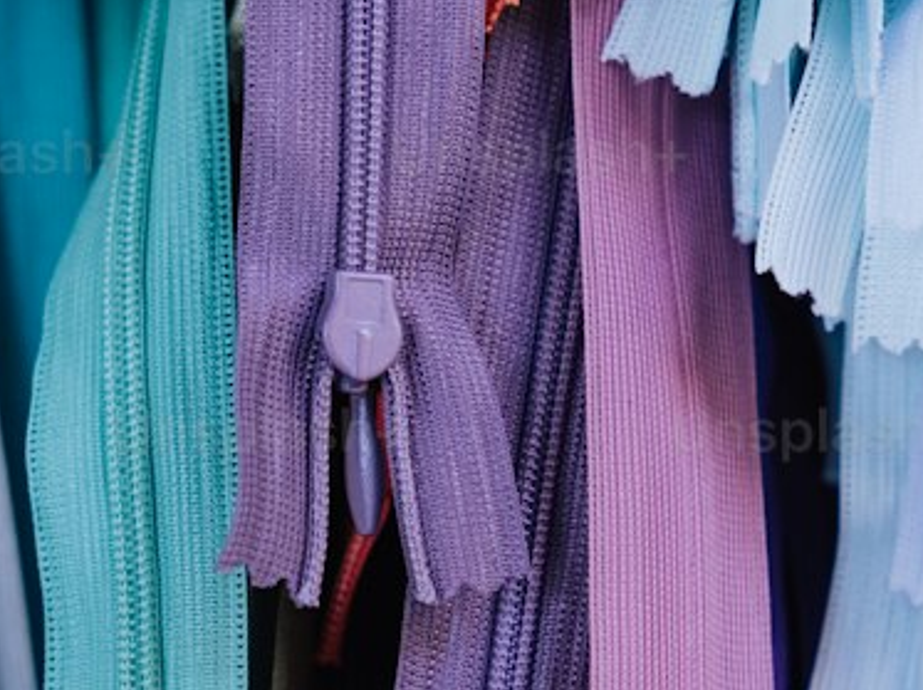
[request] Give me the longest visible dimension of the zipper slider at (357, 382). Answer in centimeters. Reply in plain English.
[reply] 3.2 centimeters end to end.
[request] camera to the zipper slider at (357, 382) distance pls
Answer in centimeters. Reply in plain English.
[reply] 61.9 centimeters or so.
